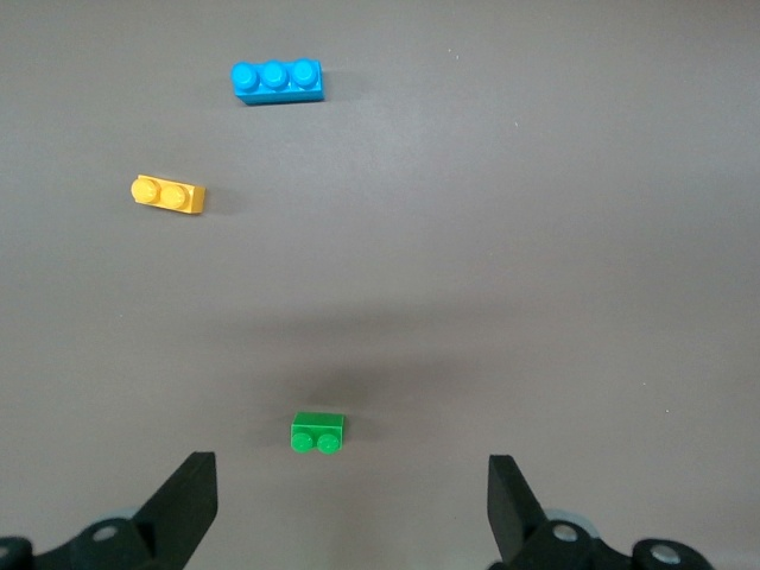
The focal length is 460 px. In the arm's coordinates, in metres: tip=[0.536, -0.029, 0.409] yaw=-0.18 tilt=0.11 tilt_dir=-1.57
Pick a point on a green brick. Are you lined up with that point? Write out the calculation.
Green brick: at (317, 430)
Spot straight below the gripper: (368, 274)
Error right in the picture ≈ -0.067 m
Error up in the picture ≈ -0.184 m
Picture right, in the arm's axes = (cos(yaw), sin(yaw)) = (cos(-0.18), sin(-0.18)) = (0.984, -0.179)
Picture up, in the arm's axes = (-sin(yaw), cos(yaw)) = (0.179, 0.984)
Move = error right × picture right + error up × picture up = -0.067 × (0.984, -0.179) + (-0.184) × (0.179, 0.984) = (-0.099, -0.169) m
Target = tip + move = (0.536, -0.029) + (-0.099, -0.169) = (0.437, -0.198) m
Length of the move = √((-0.099)² + (-0.169)²) = 0.196 m
Lined up (within 0.02 m)? 0.196 ≥ 0.02, so no
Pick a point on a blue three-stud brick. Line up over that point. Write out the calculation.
Blue three-stud brick: at (273, 82)
Spot straight below the gripper: (368, 274)
Error right in the picture ≈ -0.092 m
Error up in the picture ≈ 0.215 m
Picture right, in the arm's axes = (cos(yaw), sin(yaw)) = (cos(-0.18), sin(-0.18)) = (0.984, -0.179)
Picture up, in the arm's axes = (-sin(yaw), cos(yaw)) = (0.179, 0.984)
Move = error right × picture right + error up × picture up = -0.092 × (0.984, -0.179) + 0.215 × (0.179, 0.984) = (-0.052, 0.228) m
Target = tip + move = (0.536, -0.029) + (-0.052, 0.228) = (0.484, 0.199) m
Length of the move = √((-0.052)² + 0.228²) = 0.234 m
Lined up already (within 0.02 m)? 0.234 ≥ 0.02, so no
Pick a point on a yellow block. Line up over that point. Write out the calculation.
Yellow block: at (170, 195)
Spot straight below the gripper: (368, 274)
Error right in the picture ≈ -0.215 m
Error up in the picture ≈ 0.102 m
Picture right, in the arm's axes = (cos(yaw), sin(yaw)) = (cos(-0.18), sin(-0.18)) = (0.984, -0.179)
Picture up, in the arm's axes = (-sin(yaw), cos(yaw)) = (0.179, 0.984)
Move = error right × picture right + error up × picture up = -0.215 × (0.984, -0.179) + 0.102 × (0.179, 0.984) = (-0.193, 0.139) m
Target = tip + move = (0.536, -0.029) + (-0.193, 0.139) = (0.343, 0.110) m
Length of the move = √((-0.193)² + 0.139²) = 0.238 m
Lined up already (within 0.02 m)? 0.238 ≥ 0.02, so no
